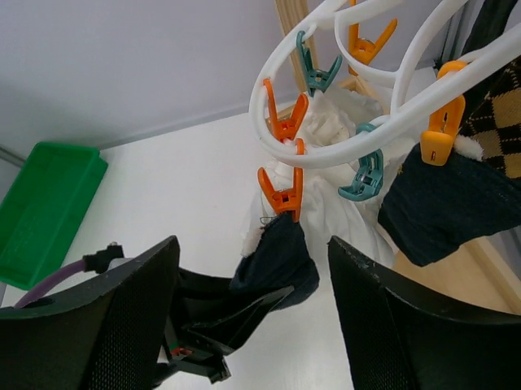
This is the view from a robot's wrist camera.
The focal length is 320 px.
Prompt: State whether the fingertips appear to the right or left of the teal clip at (317, 79) in the image.
Response: left

Prompt: What vertical direction in the picture is the teal clip at (317, 79) from the orange clip at (282, 201), up or down?
Response: up

Prompt: In this photo, is the gripper on the right or the left side of the orange clip at (282, 201)?
Response: left

